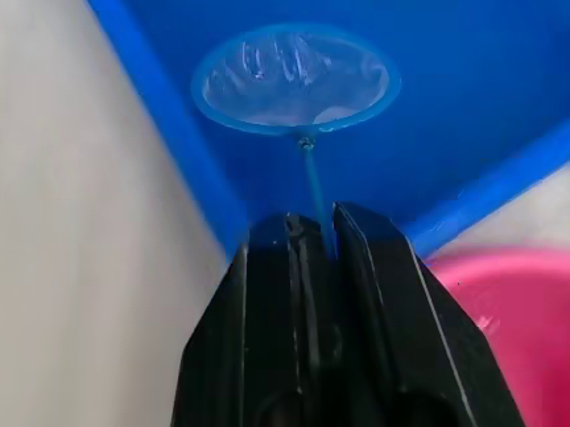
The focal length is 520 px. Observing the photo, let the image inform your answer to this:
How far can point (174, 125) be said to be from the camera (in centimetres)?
17.2

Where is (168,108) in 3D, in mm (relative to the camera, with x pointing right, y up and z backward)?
(-40, 36, -174)

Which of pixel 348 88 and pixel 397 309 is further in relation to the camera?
pixel 348 88

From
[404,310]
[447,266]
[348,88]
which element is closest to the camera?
[404,310]

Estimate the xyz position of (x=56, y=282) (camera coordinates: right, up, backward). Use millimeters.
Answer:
(-100, -30, -229)

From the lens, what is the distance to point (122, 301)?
22.5 cm

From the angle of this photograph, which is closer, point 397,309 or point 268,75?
point 397,309

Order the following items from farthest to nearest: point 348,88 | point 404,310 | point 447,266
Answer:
point 348,88 > point 447,266 > point 404,310

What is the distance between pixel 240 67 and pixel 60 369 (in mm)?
144

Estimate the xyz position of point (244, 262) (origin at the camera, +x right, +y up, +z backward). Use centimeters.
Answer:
(-0.5, -0.7, -7.0)

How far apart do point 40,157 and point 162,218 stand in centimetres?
7.1

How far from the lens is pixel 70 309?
226mm

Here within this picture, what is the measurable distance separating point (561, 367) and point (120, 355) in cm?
16.5

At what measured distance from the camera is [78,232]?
0.774ft

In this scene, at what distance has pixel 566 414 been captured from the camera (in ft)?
0.570

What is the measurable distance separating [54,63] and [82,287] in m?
0.121

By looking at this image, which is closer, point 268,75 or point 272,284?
point 272,284

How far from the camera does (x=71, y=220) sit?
9.37 inches

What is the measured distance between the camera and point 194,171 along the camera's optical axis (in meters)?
0.166

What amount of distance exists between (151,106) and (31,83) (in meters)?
0.124

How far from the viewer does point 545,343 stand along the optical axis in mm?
164

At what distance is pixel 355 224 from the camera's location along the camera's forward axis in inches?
3.05
